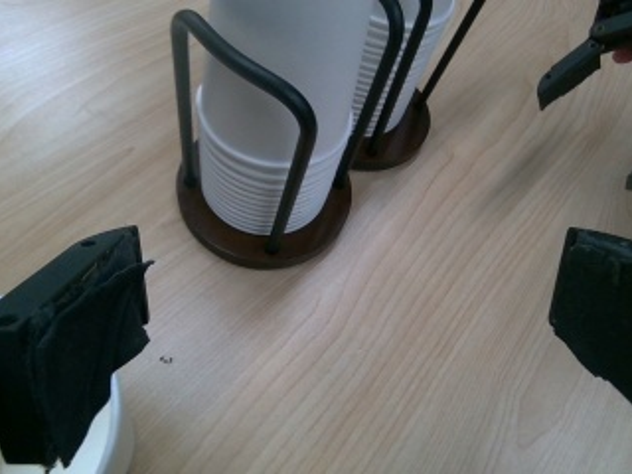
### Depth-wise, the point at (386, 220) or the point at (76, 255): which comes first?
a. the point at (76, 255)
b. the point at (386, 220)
a

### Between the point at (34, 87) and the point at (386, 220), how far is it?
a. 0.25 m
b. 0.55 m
a

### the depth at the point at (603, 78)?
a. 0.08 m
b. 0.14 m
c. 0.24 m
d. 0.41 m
d

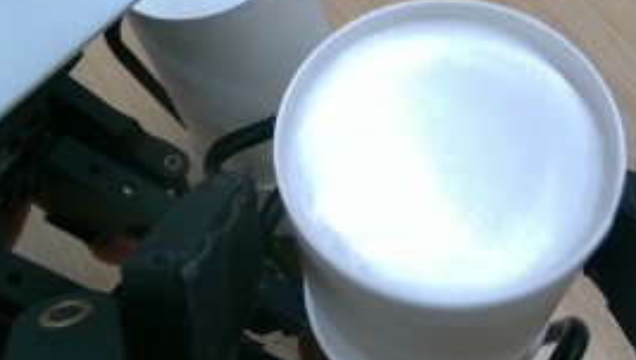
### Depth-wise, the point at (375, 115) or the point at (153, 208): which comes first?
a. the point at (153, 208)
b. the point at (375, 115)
b

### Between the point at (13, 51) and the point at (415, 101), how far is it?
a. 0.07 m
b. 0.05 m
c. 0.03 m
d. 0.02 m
a

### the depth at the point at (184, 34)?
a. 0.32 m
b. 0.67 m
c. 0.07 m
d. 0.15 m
d

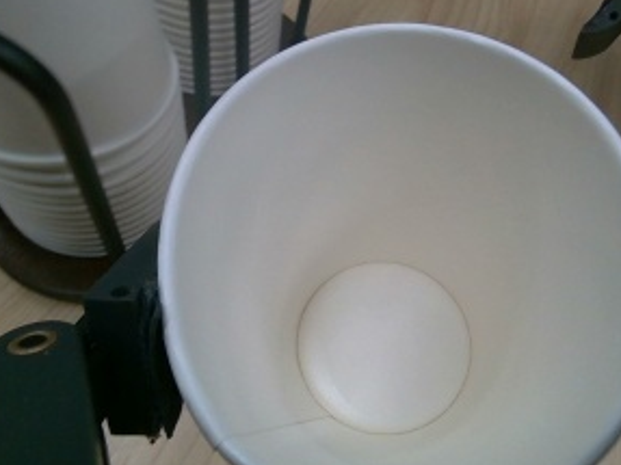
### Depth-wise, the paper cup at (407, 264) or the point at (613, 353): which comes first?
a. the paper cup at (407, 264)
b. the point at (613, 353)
b

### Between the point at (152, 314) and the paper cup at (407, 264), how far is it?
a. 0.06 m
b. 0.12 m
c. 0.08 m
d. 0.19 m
c

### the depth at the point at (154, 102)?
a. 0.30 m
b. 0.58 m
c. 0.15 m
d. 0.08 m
c

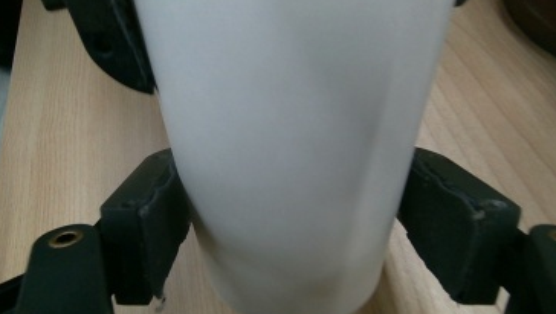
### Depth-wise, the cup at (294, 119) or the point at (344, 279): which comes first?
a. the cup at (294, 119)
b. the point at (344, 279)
a

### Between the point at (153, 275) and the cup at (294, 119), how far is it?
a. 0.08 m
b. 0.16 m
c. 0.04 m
c

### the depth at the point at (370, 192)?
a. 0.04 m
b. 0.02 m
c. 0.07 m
c

